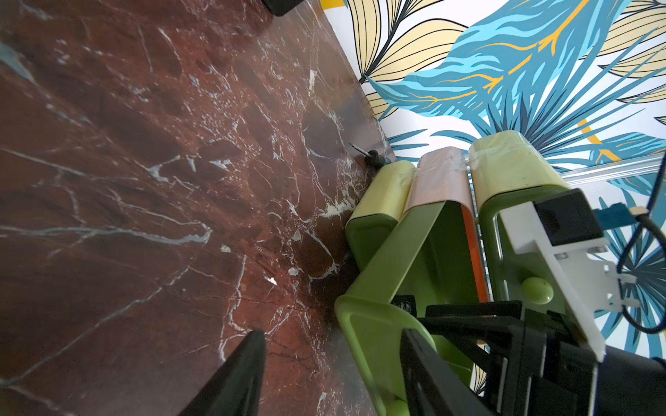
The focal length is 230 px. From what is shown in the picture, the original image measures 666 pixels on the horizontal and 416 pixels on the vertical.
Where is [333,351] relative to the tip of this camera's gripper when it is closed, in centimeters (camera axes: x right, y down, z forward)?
(0.1, 9.3, 15.2)

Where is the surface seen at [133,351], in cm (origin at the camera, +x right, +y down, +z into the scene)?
(-9.5, 6.5, 11.2)

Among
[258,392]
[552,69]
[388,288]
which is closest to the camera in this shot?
[258,392]

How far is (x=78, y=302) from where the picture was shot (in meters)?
0.099

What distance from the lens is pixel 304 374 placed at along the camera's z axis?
20.5 cm

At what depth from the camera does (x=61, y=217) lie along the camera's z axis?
9.9 cm

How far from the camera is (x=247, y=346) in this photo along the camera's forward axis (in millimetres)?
82

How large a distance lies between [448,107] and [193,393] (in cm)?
61.8

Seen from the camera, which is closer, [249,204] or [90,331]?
[90,331]

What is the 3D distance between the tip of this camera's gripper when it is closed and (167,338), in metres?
0.094

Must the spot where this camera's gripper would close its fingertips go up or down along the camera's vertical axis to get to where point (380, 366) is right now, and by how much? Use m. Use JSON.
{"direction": "down", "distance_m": 0.059}

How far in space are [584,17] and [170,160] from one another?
0.625 m

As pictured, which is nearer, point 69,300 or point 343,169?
point 69,300

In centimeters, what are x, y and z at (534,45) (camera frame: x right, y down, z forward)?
(36.6, -27.3, 42.1)

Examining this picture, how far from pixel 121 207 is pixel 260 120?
127mm

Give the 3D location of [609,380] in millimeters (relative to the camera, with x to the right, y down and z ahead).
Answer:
(147, 86, 123)

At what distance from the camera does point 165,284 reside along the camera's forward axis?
127mm

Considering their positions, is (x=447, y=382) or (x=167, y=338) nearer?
(x=447, y=382)

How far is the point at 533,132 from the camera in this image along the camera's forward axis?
58.1 cm

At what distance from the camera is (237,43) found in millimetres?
204

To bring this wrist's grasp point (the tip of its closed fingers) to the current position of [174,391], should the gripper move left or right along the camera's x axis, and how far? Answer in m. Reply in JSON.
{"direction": "left", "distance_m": 0.083}

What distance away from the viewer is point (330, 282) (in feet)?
0.865

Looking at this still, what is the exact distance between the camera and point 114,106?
0.122m

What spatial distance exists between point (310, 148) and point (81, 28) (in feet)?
0.625

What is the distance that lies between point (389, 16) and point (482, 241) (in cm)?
37.5

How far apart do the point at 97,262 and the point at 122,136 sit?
2.39 inches

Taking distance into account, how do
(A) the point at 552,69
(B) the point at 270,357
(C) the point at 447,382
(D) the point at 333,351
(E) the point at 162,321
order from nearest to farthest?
(C) the point at 447,382 < (E) the point at 162,321 < (B) the point at 270,357 < (D) the point at 333,351 < (A) the point at 552,69
